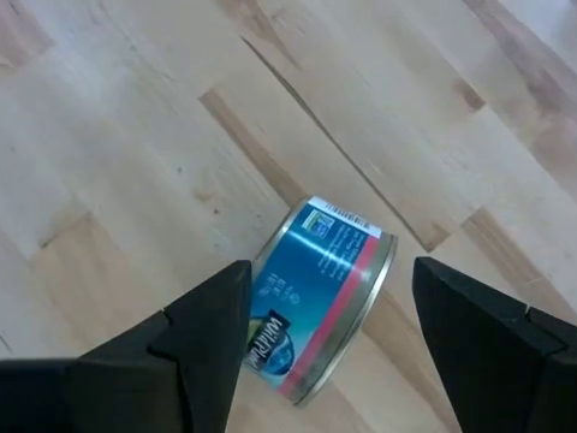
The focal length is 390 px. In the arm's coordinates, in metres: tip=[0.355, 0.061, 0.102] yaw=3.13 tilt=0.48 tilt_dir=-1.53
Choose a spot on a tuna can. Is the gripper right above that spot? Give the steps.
Tuna can: pixel (322, 262)
Spot straight below the gripper: (334, 276)
Error right in the image: about -0.004 m
Error up in the image: about 0.005 m
Image right, in the arm's axes = (cos(yaw), sin(yaw)) = (cos(3.13), sin(3.13)) = (-1.000, 0.012)
Image up, in the arm's axes = (-sin(yaw), cos(yaw)) = (-0.012, -1.000)
Move = error right * image right + error up * image up = -0.004 * (-1.000, 0.012) + 0.005 * (-0.012, -1.000) = (0.004, -0.005) m
Target = tip + move = (0.355, 0.061) + (0.004, -0.005) = (0.359, 0.056) m
Distance to move = sqrt(0.004^2 + (-0.005)^2) = 0.006 m
Lined up (within 0.02 m)? 0.006 < 0.02, so yes
